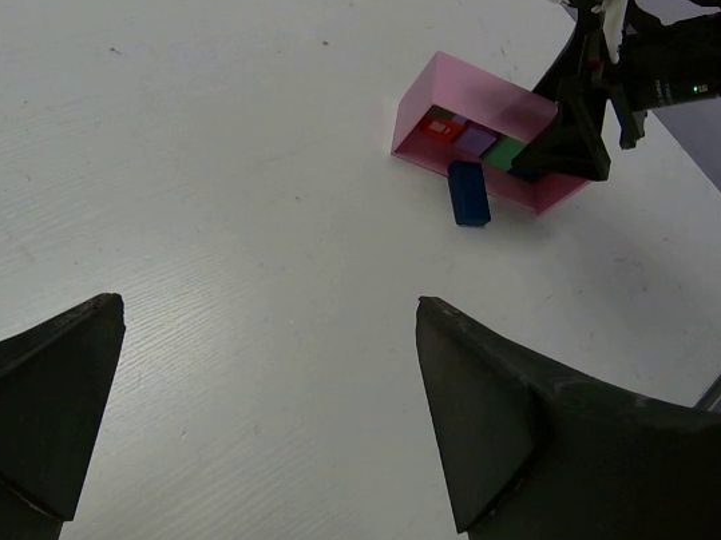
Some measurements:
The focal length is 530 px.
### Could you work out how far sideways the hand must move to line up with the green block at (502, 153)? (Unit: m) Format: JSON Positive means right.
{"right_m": 0.199}

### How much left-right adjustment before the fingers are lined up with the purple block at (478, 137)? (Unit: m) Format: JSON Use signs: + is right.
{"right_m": 0.172}

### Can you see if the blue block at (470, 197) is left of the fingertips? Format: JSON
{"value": false}

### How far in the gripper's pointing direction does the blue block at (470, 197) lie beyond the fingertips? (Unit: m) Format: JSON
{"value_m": 0.262}

